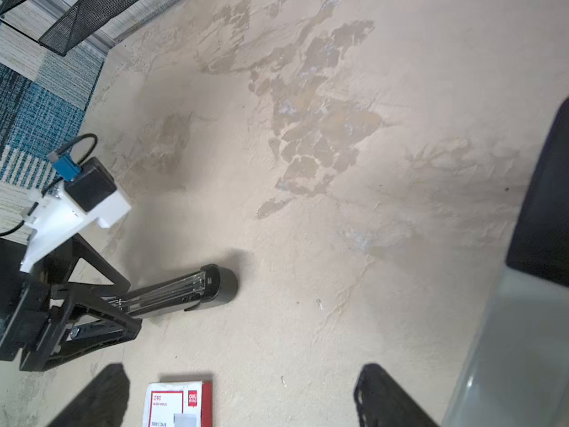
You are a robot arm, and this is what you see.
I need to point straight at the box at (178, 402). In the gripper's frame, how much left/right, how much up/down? 48 millimeters left, 150 millimeters down
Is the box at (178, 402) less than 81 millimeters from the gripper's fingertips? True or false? false
